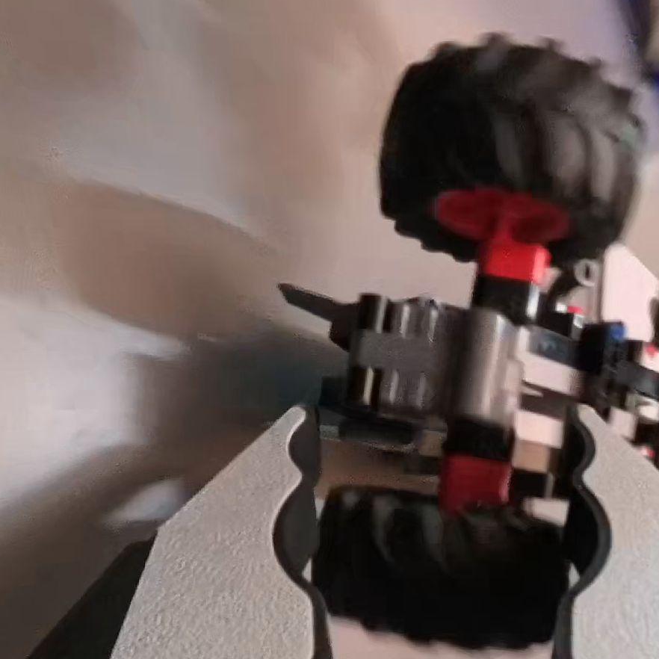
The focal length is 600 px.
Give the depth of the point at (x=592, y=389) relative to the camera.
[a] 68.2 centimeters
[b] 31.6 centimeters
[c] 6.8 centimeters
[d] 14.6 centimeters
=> [d]
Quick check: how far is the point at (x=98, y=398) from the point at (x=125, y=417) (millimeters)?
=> 8 millimeters
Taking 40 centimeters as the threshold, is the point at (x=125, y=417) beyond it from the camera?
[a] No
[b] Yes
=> [a]
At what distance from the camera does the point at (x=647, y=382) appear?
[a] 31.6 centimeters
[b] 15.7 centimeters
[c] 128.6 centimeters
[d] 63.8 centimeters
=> [b]
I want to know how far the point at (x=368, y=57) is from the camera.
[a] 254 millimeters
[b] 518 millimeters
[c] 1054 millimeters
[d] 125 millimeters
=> [a]
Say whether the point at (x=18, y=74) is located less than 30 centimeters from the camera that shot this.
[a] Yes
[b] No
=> [a]
